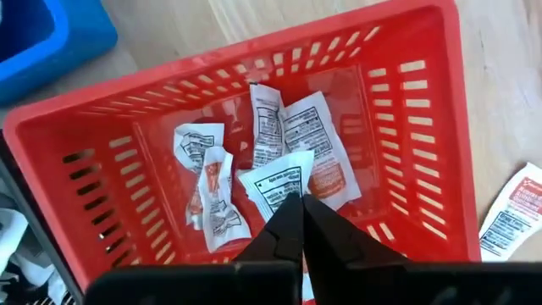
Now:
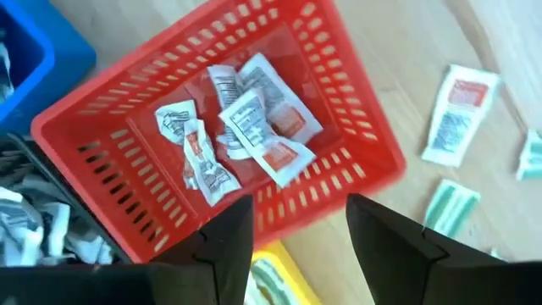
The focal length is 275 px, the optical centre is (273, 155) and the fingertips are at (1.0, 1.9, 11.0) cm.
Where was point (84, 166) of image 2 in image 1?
[62, 178]
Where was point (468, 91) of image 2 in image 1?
[536, 194]
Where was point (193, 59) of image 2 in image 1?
[242, 79]
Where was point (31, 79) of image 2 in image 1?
[29, 54]
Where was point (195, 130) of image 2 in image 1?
[217, 162]
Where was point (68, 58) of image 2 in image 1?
[84, 39]
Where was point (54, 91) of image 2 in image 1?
[51, 71]
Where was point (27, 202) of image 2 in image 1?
out of view
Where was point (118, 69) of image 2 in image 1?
[153, 77]
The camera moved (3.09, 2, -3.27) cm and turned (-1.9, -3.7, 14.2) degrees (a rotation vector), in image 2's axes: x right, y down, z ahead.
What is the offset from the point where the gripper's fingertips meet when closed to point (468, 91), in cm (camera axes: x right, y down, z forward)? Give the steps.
Same point in image 1: (536, 194)
Lens distortion: small
With the camera's turn undone = (536, 194) rotated by (1.9, 3.7, -14.2) degrees = (573, 115)
Shift in x = 573 - 468 = 105 px
Pixels from centre = 573 - 273 = 300 px
Depth = (focal length × move right - pixels from centre × move ahead) / shift = (275 × 3.09 - 300 × (-3.27)) / 105 = (849.75 - (-981)) / 105 = 1830.75 / 105 = 17.4 cm
Right of the camera ≈ 12.5 cm
Down from the camera ≈ -4.1 cm
From the fingertips = (right, down, depth) - fingertips = (12.5, -4.1, 17.4) - (1.0, 1.9, 11.0) = (11.5, -6.0, 6.4) cm
Would closing now pinch that exact spot? no
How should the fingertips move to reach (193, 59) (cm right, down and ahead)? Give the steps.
Same point in image 1: (242, 79)
Lens distortion: small
With the camera's turn undone = (242, 79) rotated by (1.9, 3.7, -14.2) degrees = (241, 78)
Shift in x = 241 - 193 = 48 px
Pixels from centre = 241 - 273 = -32 px
Depth = (focal length × move right - pixels from centre × move ahead) / shift = (275 × 3.09 - (-32) × (-3.27)) / 48 = (849.75 - 104.64) / 48 = 745.11 / 48 = 15.5 cm
Right of the camera = (x - centre x) × depth / focal length = (193 - 273) × 15.5 / 275 = -4.5 cm
Down from the camera = (y - centre y) × depth / focal length = (59 - 155) × 15.5 / 275 = -5.4 cm
From the fingertips = (right, down, depth) - fingertips = (-4.5, -5.4, 15.5) - (1.0, 1.9, 11.0) = (-5.5, -7.3, 4.5) cm
Would closing now pinch that exact spot? no
